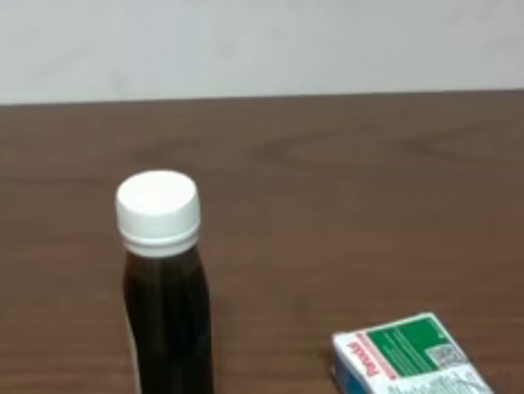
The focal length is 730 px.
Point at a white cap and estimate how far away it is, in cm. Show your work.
Location: (158, 210)
Endpoints: (158, 172), (158, 255)
Apparent size = 255 - 172 = 83 px
True size: about 3.1 cm
Depth = focal length * true size / apparent size = 730 * 3.1 / 83 = 27.3 cm
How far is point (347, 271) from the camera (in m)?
0.413
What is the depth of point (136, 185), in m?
0.265
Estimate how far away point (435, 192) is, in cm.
48.9
